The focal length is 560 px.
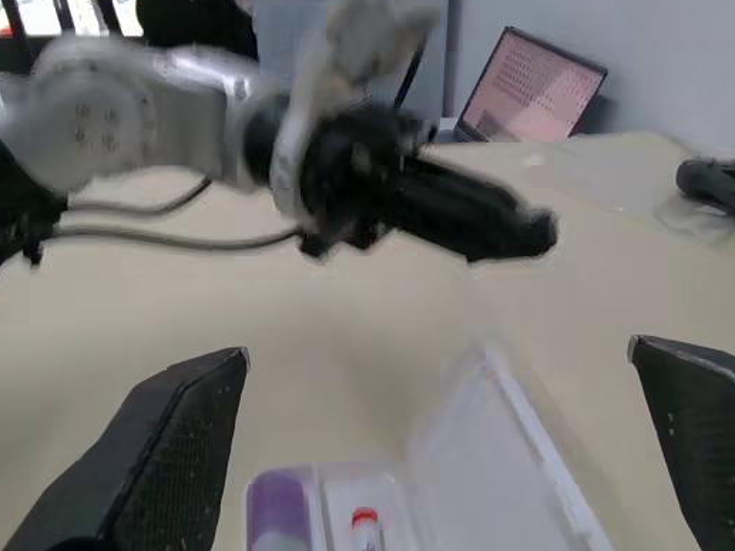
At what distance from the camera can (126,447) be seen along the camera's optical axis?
0.066 m

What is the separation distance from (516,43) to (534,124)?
21.5cm

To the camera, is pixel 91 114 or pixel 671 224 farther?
pixel 671 224

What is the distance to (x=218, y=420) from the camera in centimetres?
8.7

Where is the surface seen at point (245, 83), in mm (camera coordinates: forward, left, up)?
(262, 55, 88)

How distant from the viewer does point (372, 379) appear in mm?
375

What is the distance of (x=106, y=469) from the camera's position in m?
0.063

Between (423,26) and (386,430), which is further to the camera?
(386,430)

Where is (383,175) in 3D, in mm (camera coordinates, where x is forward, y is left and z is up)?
(241, -7, 42)

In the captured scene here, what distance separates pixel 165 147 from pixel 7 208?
8.0cm

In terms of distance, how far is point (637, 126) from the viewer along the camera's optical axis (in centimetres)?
85.9

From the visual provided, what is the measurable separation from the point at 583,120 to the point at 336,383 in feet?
2.424

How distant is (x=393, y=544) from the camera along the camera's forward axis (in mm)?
278

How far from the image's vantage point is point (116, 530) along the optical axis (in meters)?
0.057

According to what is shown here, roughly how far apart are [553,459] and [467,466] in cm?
6.2

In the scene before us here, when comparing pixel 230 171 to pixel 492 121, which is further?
pixel 492 121

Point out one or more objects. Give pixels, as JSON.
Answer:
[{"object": "pencil case", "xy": [510, 528]}, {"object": "tabletop", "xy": [225, 303]}]

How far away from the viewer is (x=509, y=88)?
3.565 ft
